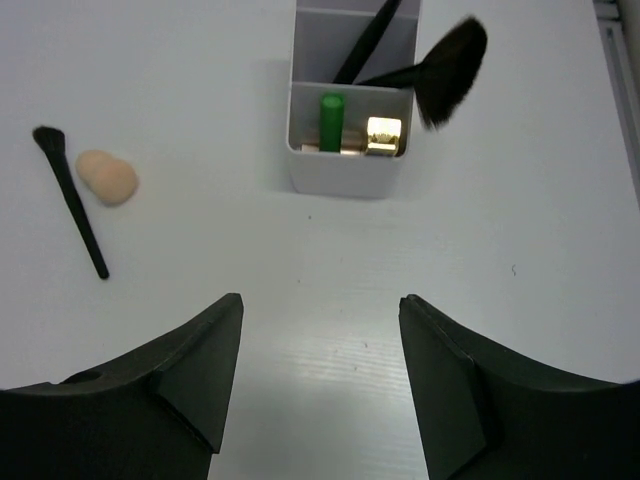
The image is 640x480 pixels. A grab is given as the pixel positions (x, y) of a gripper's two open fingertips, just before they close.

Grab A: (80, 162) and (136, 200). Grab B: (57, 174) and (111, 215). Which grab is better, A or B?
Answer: A

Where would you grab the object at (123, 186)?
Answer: [[88, 207], [127, 156]]

